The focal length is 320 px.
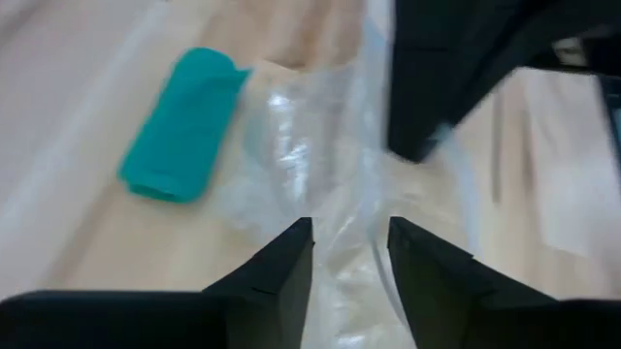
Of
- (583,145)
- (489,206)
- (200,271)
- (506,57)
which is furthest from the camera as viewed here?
(583,145)

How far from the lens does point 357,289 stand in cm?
20.3

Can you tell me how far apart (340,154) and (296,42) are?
0.385 feet

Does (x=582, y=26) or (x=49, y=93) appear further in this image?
(x=49, y=93)

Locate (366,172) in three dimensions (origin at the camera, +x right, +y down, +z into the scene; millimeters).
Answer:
(41, -5, 241)

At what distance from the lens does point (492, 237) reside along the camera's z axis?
0.24 m

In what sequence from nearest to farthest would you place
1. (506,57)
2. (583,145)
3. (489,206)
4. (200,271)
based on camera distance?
(506,57)
(200,271)
(489,206)
(583,145)

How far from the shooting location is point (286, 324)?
68 mm

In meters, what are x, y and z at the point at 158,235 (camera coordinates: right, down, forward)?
(-0.093, 0.034, 0.189)

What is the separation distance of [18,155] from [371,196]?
22.8 centimetres

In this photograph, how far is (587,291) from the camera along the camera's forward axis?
0.24 metres

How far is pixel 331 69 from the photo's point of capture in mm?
278

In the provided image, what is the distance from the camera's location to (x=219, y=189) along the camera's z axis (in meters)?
0.21

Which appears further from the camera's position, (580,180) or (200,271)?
(580,180)

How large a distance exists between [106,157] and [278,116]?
120 mm

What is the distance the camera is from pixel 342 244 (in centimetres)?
21.3

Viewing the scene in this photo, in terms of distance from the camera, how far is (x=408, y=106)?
107mm

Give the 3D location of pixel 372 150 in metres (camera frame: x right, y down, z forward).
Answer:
(0.047, -0.022, 0.251)

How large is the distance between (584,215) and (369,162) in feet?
0.67

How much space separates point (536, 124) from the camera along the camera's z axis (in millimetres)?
311

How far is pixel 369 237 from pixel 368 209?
2.0cm

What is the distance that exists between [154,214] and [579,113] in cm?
42.1

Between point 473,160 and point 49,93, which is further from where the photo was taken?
point 473,160
